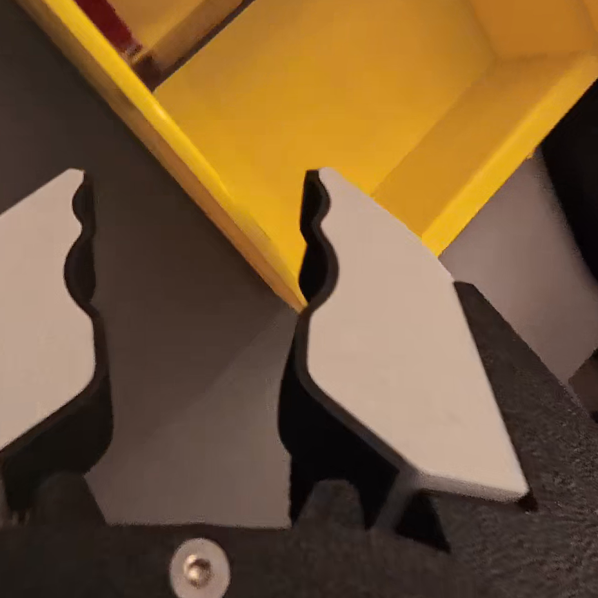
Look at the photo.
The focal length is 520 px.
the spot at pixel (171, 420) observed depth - 10.4 inches
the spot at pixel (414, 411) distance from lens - 3.0 inches
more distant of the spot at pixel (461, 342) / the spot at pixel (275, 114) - the spot at pixel (275, 114)
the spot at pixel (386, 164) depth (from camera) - 11.1 inches
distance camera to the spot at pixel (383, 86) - 10.5 inches
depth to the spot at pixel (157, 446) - 10.4 inches
